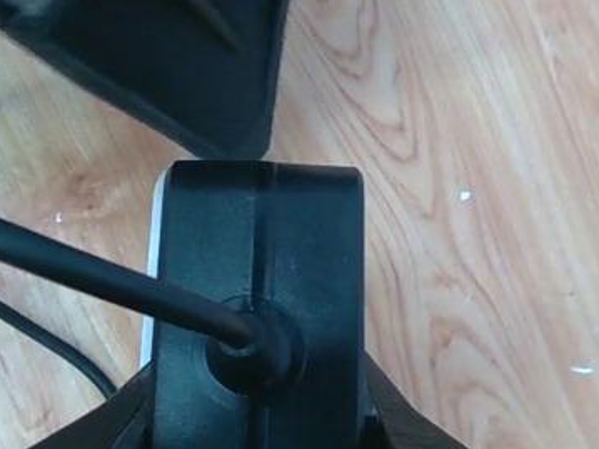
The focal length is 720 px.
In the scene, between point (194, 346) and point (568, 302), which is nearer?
point (194, 346)

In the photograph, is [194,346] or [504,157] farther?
[504,157]

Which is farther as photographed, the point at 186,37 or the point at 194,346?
the point at 186,37

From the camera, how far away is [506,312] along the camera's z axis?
21.5 centimetres

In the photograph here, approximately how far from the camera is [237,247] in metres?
0.104

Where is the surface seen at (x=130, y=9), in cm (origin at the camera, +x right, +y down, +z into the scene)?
(-2.9, -3.7, 12.6)

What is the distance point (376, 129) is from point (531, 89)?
0.055 m

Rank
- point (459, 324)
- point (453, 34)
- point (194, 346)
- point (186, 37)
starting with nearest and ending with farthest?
point (194, 346), point (186, 37), point (459, 324), point (453, 34)

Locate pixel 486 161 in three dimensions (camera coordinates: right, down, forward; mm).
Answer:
(58, -19, 225)

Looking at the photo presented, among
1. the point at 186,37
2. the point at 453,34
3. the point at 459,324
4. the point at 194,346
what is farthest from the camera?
the point at 453,34

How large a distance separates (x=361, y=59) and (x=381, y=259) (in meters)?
0.062

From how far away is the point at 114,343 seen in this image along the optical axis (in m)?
0.190

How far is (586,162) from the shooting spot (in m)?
0.232

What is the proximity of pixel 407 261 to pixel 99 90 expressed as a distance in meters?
0.116

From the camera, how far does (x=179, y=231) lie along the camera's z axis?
105mm

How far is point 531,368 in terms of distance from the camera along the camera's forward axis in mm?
213

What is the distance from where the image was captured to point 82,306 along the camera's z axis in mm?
191

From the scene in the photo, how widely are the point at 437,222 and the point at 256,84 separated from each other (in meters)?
0.084

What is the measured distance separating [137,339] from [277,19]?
0.305 ft

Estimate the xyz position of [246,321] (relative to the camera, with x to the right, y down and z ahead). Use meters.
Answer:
(-0.007, 0.013, 0.095)

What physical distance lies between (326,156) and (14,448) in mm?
117

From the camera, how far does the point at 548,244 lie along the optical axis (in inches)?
8.77

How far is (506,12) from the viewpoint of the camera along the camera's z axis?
0.780ft
